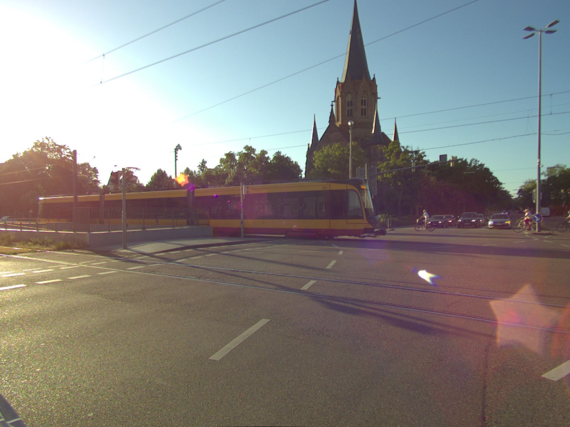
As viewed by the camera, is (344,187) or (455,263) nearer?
(455,263)

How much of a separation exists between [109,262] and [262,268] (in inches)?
202

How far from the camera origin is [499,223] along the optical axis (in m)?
34.3

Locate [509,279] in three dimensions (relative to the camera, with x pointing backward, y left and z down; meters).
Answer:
(-7.56, -4.62, 1.31)

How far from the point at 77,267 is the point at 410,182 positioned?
60.2 meters

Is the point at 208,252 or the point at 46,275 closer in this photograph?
the point at 46,275

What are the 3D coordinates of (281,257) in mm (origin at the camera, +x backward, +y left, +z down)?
(-11779, 129, 1399)

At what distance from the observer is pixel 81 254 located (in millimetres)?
13629

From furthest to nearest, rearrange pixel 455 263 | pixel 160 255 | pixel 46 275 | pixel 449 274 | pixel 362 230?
pixel 362 230
pixel 160 255
pixel 455 263
pixel 46 275
pixel 449 274

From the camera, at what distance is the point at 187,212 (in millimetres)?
21049

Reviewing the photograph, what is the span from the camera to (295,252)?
12983mm

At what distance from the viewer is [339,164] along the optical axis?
71.7m

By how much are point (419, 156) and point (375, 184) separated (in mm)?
36313

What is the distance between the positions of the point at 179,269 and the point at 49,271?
3528mm

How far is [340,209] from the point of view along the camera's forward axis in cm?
1940

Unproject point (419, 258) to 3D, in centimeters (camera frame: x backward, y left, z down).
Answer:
(-1119, -413, 134)

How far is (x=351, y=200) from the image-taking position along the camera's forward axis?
2149 cm

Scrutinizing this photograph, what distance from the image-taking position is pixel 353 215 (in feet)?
62.3

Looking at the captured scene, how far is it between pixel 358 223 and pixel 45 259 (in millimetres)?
14088

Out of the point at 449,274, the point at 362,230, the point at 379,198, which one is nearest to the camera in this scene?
the point at 449,274

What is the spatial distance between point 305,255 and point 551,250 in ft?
31.0

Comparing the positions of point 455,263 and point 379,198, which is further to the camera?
point 379,198

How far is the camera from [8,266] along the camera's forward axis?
419 inches
